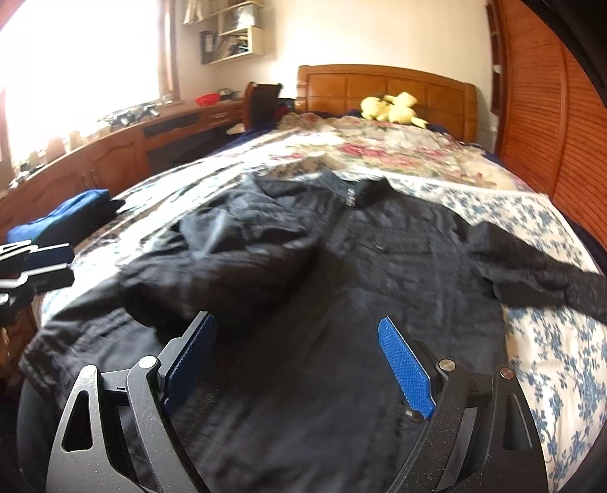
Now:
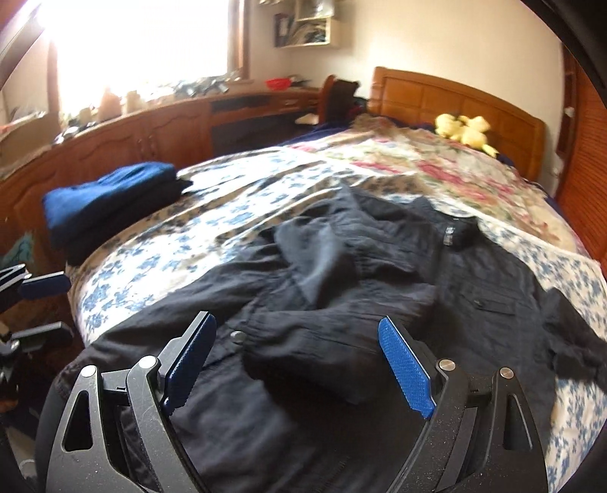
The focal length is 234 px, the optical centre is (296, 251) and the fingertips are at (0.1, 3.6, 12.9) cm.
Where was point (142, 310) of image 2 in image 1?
[77, 296]
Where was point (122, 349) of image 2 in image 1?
[63, 325]
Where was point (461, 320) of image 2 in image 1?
[357, 264]
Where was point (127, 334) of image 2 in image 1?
[65, 313]
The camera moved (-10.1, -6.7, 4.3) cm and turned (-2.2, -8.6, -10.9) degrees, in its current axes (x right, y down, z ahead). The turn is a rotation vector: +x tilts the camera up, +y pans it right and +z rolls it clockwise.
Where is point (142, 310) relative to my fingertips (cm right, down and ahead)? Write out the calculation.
Match in image 1: (77, 296)
Lens distortion: too large to triangulate
Estimated depth ≈ 21.0 cm
Right of the camera ≈ -16.9 cm
Down from the camera ≈ 6.5 cm
From the fingertips = (right, down, depth) − fingertips = (-16.9, 6.5, 21.0) − (0.1, 3.6, 12.9) = (-17.0, 2.9, 8.1) cm
If I closed now, would that point be between the fingertips? no
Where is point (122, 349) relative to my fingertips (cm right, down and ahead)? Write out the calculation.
Match in image 1: (63, 325)
Lens distortion: too large to triangulate
Estimated depth ≈ 16.8 cm
Right of the camera ≈ -17.2 cm
Down from the camera ≈ 9.7 cm
From the fingertips = (right, down, depth) − fingertips = (-17.2, 9.7, 16.8) − (0.1, 3.6, 12.9) = (-17.3, 6.1, 3.9) cm
If I closed now, would that point be between the fingertips? no
